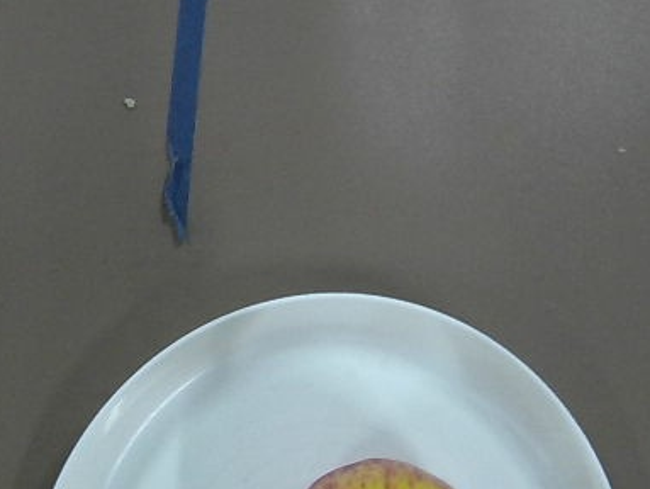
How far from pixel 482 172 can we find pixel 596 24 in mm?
75

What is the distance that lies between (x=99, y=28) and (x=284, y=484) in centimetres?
17.1

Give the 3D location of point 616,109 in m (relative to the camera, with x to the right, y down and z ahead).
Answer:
(0.108, -0.050, 0.299)

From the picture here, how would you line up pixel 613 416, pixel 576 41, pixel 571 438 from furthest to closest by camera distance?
1. pixel 576 41
2. pixel 613 416
3. pixel 571 438

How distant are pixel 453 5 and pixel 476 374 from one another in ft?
0.450

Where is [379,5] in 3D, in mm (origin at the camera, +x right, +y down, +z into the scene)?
(20, -88, 296)

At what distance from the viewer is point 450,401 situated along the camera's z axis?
0.855ft

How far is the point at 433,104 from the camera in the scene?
29.0 centimetres

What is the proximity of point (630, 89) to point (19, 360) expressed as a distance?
239mm

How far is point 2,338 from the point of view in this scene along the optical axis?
254mm

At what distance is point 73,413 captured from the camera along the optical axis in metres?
0.253

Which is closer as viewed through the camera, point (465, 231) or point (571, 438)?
point (571, 438)

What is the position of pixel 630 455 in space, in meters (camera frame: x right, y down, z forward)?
(0.104, 0.073, 0.273)

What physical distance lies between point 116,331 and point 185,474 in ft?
0.172

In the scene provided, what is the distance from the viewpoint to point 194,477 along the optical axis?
0.817ft

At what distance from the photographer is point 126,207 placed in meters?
0.268

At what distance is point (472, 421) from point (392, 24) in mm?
145

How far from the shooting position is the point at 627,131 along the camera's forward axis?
298 mm

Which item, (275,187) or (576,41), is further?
(576,41)

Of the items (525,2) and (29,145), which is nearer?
(29,145)

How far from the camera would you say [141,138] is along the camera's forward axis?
27.4 centimetres

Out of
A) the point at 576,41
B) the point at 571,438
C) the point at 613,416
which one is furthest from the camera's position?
the point at 576,41

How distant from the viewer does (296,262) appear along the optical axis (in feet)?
0.893
